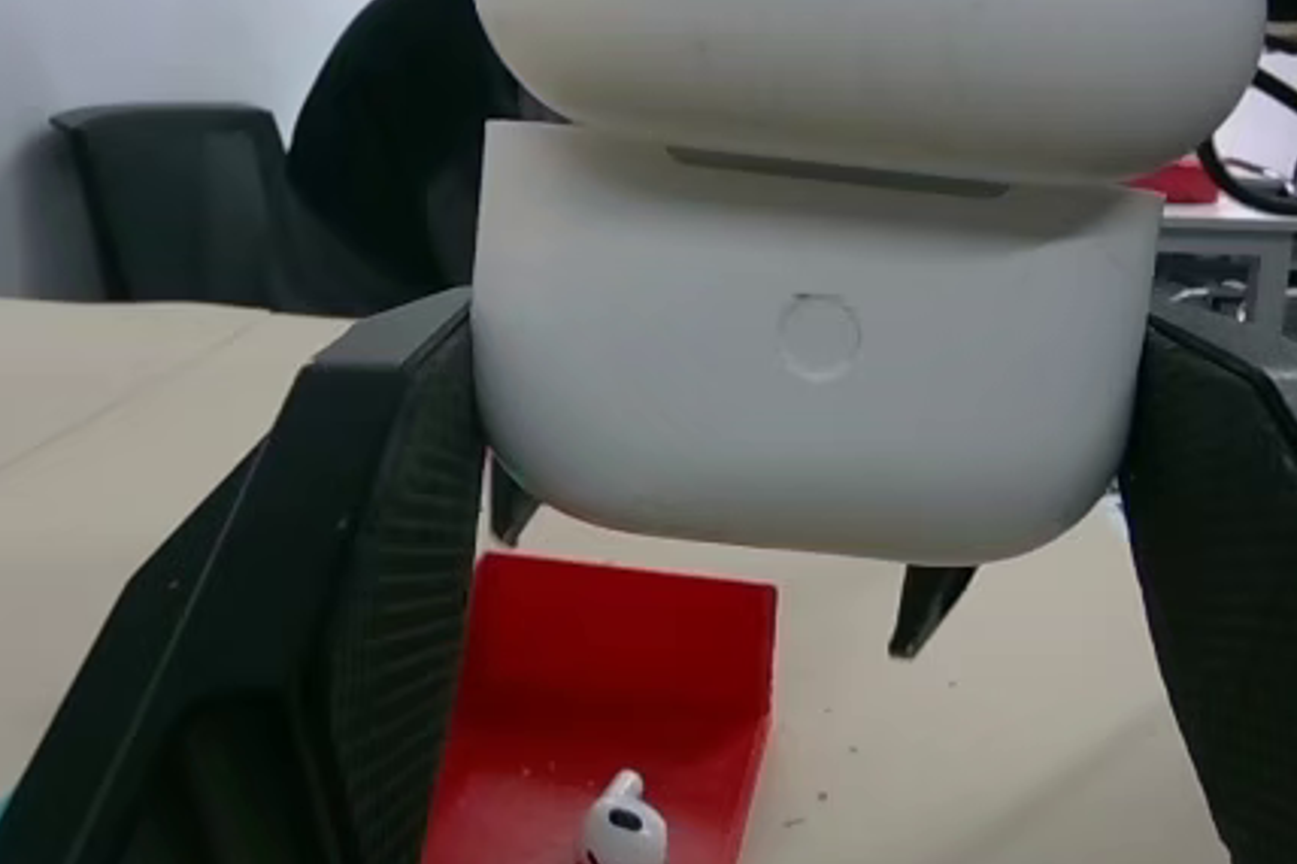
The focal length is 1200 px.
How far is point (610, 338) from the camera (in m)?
0.088
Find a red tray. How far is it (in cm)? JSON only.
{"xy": [580, 698], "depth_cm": 30.8}
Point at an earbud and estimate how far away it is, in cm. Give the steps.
Pixel: (628, 841)
Opposite edges: (583, 827), (665, 827)
Size in pixels = 665 - 583 = 82 px
Actual size ≈ 1.7 cm
Depth = focal length × actual size / size in pixels = 1200 × 1.7 / 82 = 24.9 cm
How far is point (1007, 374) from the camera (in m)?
0.086
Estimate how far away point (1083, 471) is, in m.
0.086
